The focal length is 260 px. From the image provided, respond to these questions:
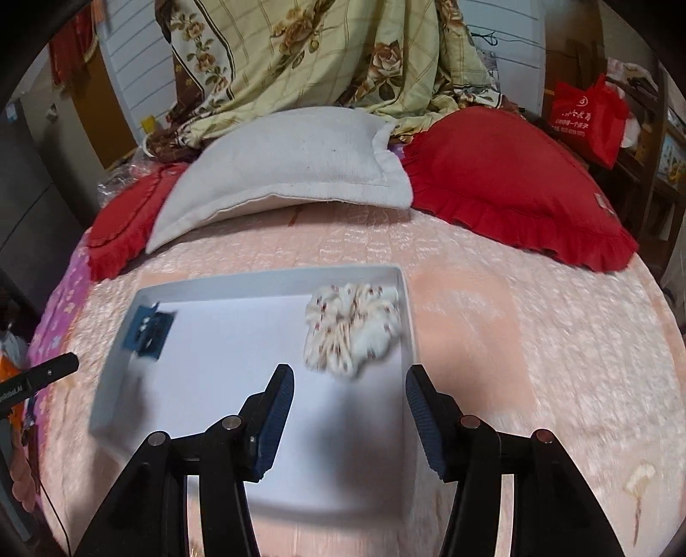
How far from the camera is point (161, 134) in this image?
62.6 centimetres

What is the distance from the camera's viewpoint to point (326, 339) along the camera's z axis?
0.652ft

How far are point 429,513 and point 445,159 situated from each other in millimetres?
391

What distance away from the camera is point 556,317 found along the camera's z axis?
0.663 ft

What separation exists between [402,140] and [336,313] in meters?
0.566

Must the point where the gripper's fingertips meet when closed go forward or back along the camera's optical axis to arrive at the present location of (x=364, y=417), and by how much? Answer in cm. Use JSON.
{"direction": "forward", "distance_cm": 5.7}

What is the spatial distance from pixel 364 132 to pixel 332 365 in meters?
0.329

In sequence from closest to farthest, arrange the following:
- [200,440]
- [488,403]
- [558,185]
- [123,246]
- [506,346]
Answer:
[200,440] < [488,403] < [506,346] < [558,185] < [123,246]

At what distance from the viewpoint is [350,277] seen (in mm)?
241

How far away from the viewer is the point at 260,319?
0.252 metres

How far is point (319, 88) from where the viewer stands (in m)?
0.512

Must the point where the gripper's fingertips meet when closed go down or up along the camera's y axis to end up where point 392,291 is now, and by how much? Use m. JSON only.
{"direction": "up", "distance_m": 0.047}

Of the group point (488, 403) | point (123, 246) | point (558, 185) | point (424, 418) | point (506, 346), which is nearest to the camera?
point (424, 418)

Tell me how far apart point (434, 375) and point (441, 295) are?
0.259ft

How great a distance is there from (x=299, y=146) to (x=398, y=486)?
0.359 meters

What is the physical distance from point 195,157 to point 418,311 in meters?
0.822

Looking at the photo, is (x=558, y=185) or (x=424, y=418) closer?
(x=424, y=418)

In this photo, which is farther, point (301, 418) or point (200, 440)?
point (301, 418)

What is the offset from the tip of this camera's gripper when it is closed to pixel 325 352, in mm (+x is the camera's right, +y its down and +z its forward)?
(-16, -1, 65)

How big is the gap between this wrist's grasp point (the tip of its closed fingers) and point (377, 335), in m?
0.057

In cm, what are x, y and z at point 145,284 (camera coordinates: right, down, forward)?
(-30.4, -3.1, 31.9)

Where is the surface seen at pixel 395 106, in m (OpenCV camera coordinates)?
(0.151, -0.596, 0.620)

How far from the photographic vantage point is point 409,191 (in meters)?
0.259

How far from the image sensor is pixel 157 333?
0.842ft

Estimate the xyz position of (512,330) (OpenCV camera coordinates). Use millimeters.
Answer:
(151, 24, 204)

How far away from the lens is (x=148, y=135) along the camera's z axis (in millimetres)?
601

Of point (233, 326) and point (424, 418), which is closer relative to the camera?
point (424, 418)
